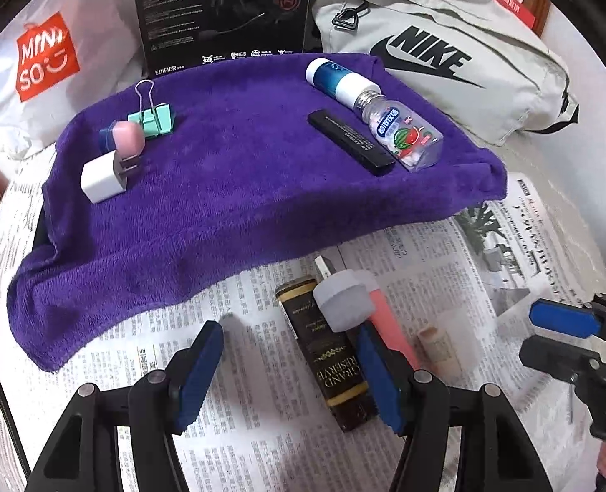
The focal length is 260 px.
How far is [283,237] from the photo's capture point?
0.404 feet

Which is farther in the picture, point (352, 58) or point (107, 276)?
point (352, 58)

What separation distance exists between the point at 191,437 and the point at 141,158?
19.7cm

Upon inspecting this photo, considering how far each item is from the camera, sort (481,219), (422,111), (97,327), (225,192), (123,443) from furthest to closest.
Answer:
(422,111), (481,219), (225,192), (97,327), (123,443)

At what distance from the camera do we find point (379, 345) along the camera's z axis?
92 millimetres

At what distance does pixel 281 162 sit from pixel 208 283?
3.87 inches

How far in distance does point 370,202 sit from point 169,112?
17.9 cm

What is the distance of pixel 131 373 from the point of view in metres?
0.100

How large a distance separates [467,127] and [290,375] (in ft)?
1.144

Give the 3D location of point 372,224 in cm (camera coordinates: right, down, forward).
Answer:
(4.1, -1.3, 14.9)

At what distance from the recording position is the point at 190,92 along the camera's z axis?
206mm

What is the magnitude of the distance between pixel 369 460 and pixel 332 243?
12.1 cm

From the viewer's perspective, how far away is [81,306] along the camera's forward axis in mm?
93

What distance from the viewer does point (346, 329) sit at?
10.8 cm

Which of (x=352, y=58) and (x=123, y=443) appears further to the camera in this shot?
(x=352, y=58)

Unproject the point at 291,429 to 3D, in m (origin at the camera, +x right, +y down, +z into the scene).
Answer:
(-0.004, 0.085, 0.097)

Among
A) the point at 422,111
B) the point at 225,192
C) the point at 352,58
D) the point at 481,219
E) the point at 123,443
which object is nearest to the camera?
the point at 123,443

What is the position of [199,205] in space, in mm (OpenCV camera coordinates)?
(-64, -26, 149)

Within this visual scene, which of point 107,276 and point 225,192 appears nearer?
point 107,276

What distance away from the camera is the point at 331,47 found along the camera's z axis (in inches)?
10.89

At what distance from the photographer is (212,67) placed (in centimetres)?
20.0

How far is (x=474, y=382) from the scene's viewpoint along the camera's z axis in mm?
112

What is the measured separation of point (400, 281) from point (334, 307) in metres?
0.059
